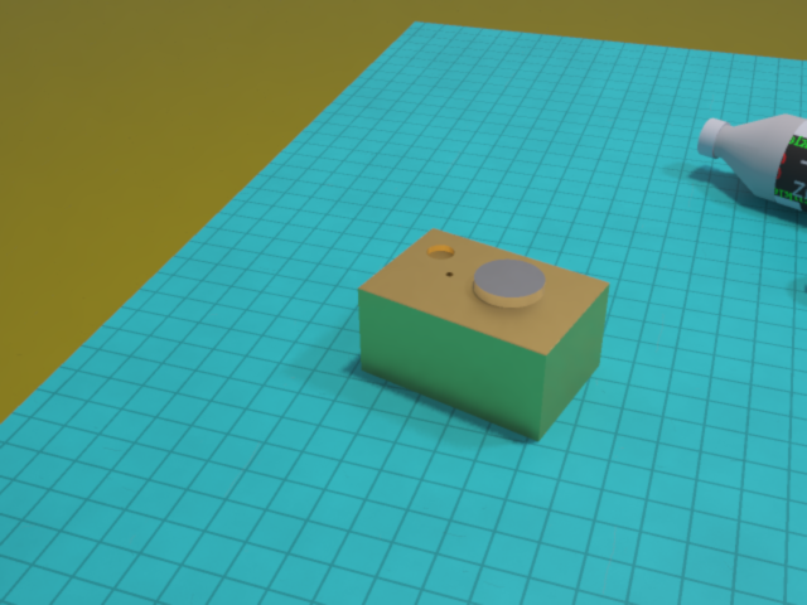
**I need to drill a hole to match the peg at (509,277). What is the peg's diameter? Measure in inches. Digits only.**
1.6

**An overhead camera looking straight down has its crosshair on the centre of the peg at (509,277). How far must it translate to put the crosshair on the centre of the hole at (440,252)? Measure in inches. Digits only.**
2.2

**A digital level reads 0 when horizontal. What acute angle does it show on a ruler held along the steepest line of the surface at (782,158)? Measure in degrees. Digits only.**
64

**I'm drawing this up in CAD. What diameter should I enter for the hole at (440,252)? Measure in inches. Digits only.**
0.7

